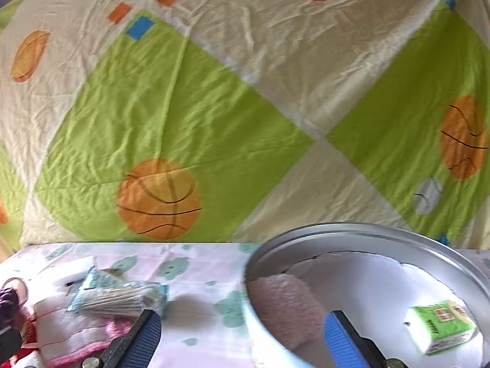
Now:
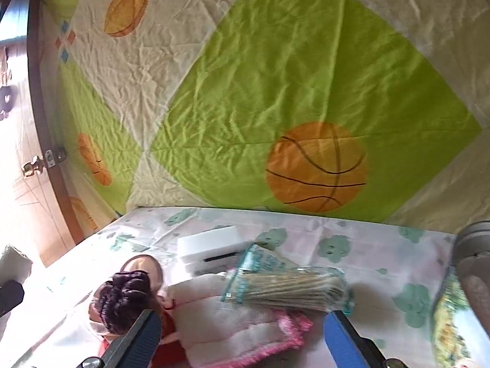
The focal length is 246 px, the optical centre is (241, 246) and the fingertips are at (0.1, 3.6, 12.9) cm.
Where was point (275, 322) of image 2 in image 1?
[103, 327]
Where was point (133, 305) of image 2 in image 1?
[4, 312]
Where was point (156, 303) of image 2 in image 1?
[22, 314]
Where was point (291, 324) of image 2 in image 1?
[114, 328]
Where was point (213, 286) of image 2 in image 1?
[60, 301]
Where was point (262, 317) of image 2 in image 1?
[93, 323]
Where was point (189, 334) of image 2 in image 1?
[43, 338]
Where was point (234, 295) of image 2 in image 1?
[74, 306]
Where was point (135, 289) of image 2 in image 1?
[5, 300]
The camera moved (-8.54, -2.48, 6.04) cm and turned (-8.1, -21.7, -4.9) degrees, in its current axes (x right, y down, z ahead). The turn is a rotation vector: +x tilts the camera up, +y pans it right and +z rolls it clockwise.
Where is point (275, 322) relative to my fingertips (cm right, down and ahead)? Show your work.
Match in image 1: (103, 327)
Lens distortion: too large to triangulate
Depth by eye ≈ 20.3 cm
Right of the camera ≈ 2.9 cm
Down from the camera ≈ 6.5 cm
From the fingertips = (right, down, depth) - fingertips = (2.9, 6.5, 20.3) - (0.1, 3.6, 12.9) = (2.8, 2.9, 7.4) cm
Would the fingertips close on that exact spot? no
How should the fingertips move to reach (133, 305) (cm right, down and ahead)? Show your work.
Match in image 1: (4, 312)
Lens distortion: too large to triangulate
Depth by eye ≈ 17.9 cm
Right of the camera ≈ -8.6 cm
Down from the camera ≈ 4.7 cm
From the fingertips = (right, down, depth) - fingertips = (-8.6, 4.7, 17.9) - (0.1, 3.6, 12.9) = (-8.7, 1.1, 5.0) cm
Would the fingertips close on that exact spot? no
